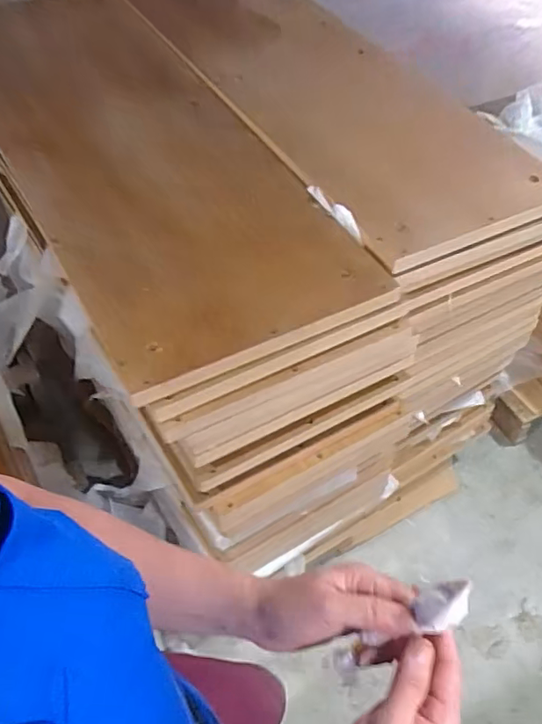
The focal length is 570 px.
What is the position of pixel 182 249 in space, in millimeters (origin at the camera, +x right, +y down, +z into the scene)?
(-129, -163, 900)

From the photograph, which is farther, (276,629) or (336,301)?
(336,301)

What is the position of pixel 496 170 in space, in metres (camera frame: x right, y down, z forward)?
(0.381, -0.316, 0.983)

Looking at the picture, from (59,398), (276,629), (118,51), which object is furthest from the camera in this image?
(59,398)

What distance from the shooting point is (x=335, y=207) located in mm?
919

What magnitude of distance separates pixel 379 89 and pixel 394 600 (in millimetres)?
1043

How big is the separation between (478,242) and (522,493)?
0.89 metres

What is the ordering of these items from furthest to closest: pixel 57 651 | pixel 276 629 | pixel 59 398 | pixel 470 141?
pixel 59 398 → pixel 470 141 → pixel 276 629 → pixel 57 651

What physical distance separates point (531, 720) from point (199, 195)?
50.52 inches

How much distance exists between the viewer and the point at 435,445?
4.689 feet

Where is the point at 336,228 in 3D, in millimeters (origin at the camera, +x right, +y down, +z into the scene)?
(103, -200, 910)

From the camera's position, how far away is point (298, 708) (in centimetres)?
118.6

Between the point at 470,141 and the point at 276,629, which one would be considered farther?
the point at 470,141

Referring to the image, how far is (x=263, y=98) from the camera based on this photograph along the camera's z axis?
3.981 ft

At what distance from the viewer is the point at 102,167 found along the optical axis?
1002 millimetres

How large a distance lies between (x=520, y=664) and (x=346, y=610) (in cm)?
118.3

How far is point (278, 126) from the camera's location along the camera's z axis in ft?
3.86

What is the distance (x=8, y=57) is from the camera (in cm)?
117.1

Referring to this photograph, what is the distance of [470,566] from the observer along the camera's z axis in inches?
54.57

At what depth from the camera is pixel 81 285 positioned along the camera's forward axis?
2.687 ft

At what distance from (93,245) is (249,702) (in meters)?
0.67

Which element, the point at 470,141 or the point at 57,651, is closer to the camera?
the point at 57,651

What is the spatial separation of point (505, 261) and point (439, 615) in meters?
0.82
